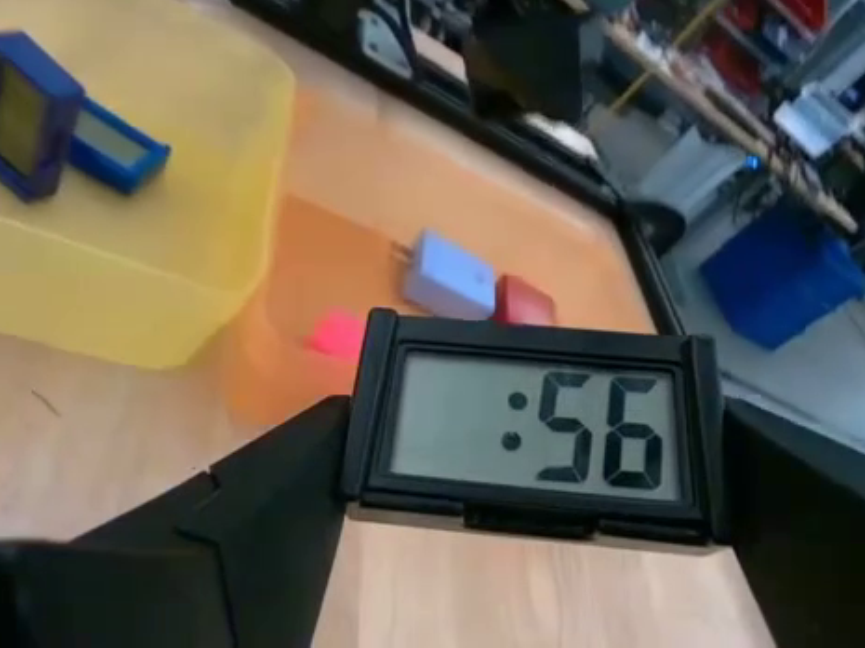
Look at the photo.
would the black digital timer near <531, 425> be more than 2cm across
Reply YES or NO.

YES.

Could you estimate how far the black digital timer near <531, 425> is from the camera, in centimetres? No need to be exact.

About 9cm.

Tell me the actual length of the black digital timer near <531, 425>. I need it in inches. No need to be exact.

About 2in.

